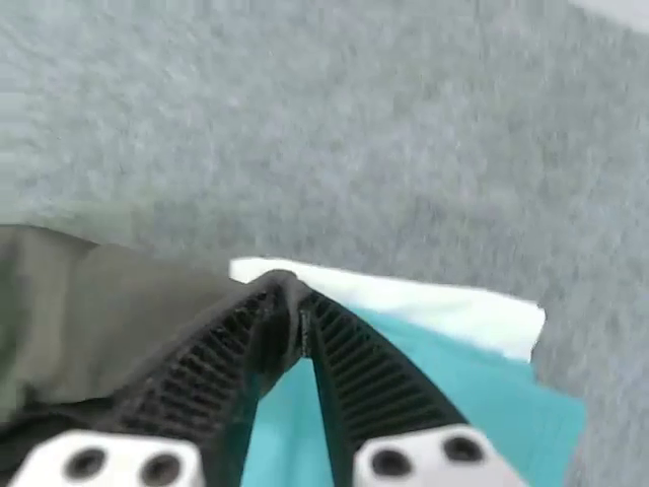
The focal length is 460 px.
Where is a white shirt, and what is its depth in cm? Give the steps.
Location: (427, 298)
Endpoints: (251, 256), (539, 335)
Size in pixels = √((539 − 251)² + (335 − 256)²) = 299 px
Real size ≈ 16.5 cm
Distance from the camera = focal length × real size ÷ size in pixels = 460 × 16.5 ÷ 299 = 25.4 cm
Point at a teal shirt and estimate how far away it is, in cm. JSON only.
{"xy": [456, 385], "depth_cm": 23.0}
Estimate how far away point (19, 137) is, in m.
0.240
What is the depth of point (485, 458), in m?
0.076
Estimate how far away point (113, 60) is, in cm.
25.5
